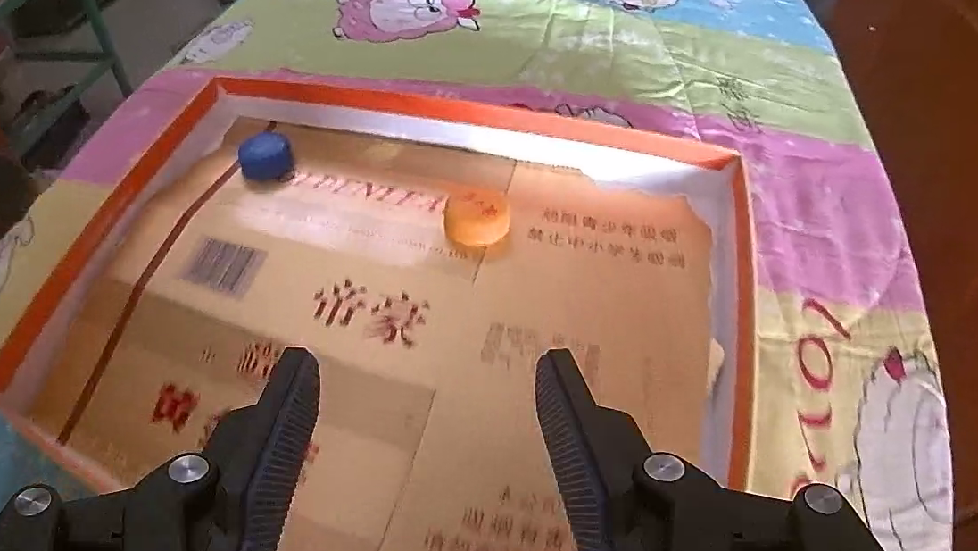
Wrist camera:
In this photo, the way the blue bottle cap @ (264,154) must go, left or right, to reach the orange cap @ (476,217) is right.
In image terms, the vertical direction the striped cartoon-sheep cloth @ (621,54) must move to reach the blue bottle cap @ (264,154) is down.
Moving the striped cartoon-sheep cloth @ (621,54) over to the blue bottle cap @ (264,154) requires a horizontal shift in the frame to the left.
The photo shows the shallow orange-rimmed box @ (103,224), relative to the striped cartoon-sheep cloth @ (621,54), on the left.
the striped cartoon-sheep cloth @ (621,54) is the destination; in depth from the camera, the orange cap @ (476,217) goes farther
